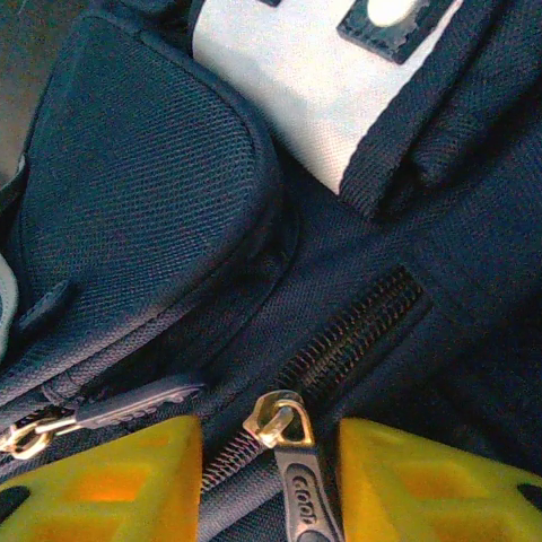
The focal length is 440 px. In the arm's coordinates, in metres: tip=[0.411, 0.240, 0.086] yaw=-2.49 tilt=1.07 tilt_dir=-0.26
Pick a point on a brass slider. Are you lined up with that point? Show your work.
Brass slider: at (279, 418)
Spot straight below the gripper: (269, 439)
Gap right in the picture ≈ 0.011 m
Gap up in the picture ≈ 0.004 m
Picture right, in the arm's axes = (cos(yaw), sin(yaw)) = (cos(-2.49), sin(-2.49)) = (-0.795, -0.606)
Picture up, in the arm's axes = (-sin(yaw), cos(yaw)) = (0.606, -0.795)
Move = gap right × picture right + gap up × picture up = 0.011 × (-0.795, -0.606) + 0.004 × (0.606, -0.795) = (-0.006, -0.010) m
Goal = tip + move = (0.411, 0.240) + (-0.006, -0.010) = (0.405, 0.230) m
Length of the move = √((-0.006)² + (-0.010)²) = 0.012 m
Lined up (within 0.02 m)? 0.012 < 0.02, so yes
